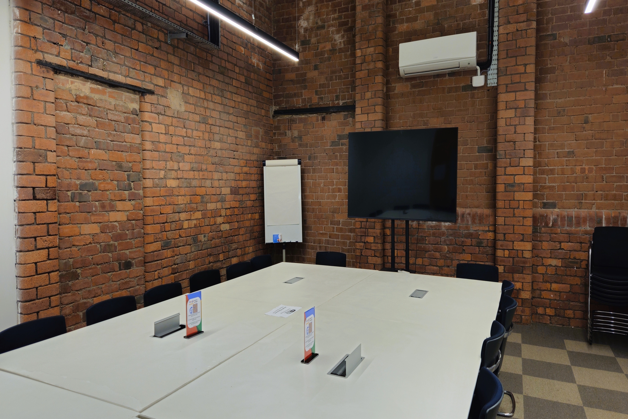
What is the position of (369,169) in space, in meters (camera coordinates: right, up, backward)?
(0.69, 0.49, -4.81)

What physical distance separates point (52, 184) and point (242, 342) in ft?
7.34

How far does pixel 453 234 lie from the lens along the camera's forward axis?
18.0ft

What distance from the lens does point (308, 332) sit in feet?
6.55

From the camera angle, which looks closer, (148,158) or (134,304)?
(134,304)

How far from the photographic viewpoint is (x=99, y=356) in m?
2.03

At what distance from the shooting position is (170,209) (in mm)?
4492

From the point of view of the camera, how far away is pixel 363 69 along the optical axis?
570 cm

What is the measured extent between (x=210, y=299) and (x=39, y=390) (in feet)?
5.01

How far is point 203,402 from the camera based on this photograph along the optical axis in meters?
1.60

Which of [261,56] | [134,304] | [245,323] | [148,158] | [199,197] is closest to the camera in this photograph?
[245,323]

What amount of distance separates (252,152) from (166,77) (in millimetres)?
1895

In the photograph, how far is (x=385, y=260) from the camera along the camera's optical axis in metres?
5.83

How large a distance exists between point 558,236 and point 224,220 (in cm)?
438

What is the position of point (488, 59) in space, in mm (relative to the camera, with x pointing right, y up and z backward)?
(2281, 1960, -5113)

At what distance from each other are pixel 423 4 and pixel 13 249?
5623mm

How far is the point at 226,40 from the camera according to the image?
539 cm

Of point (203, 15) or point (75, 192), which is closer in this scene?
point (75, 192)

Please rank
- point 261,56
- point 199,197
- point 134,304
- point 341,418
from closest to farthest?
point 341,418
point 134,304
point 199,197
point 261,56

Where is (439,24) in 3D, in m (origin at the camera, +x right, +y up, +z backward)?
(1.75, 2.58, -5.45)

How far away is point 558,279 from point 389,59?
377cm

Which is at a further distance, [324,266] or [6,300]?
[324,266]

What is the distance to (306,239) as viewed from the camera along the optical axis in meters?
6.47
